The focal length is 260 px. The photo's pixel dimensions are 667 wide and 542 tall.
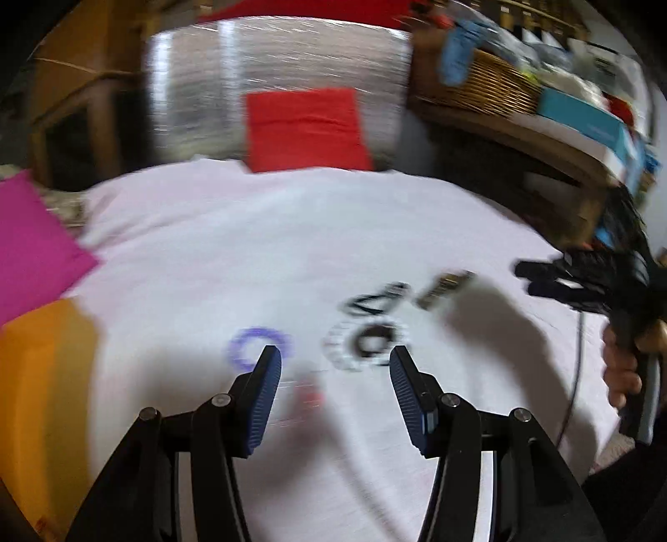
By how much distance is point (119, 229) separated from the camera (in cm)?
39.3

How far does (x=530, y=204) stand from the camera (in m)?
0.71

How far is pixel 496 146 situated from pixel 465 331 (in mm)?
996

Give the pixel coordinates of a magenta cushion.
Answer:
(33, 242)

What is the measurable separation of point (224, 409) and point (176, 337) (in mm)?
201

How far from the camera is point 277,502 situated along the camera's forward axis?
127 mm

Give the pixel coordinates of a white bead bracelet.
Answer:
[367, 344]

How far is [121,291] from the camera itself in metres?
0.27

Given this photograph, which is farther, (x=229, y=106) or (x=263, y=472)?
(x=229, y=106)

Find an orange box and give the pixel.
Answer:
(42, 396)

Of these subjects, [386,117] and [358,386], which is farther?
[386,117]

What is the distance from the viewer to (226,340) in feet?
0.76

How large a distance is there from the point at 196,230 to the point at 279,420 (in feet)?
1.18

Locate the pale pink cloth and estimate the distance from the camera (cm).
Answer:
(292, 250), 34.5 cm

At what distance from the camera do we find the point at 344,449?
16.2cm

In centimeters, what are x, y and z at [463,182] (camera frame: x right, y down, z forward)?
(60.6, -48.2, 100.8)

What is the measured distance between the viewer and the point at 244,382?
8.5 cm

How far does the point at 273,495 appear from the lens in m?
0.13

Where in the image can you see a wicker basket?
[492,84]

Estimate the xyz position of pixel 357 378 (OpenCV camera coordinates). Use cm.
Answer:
(2.1, 7.9, 20.8)

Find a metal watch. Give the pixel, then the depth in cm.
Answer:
(444, 286), 30.6 cm

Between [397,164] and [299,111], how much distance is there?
0.52 metres
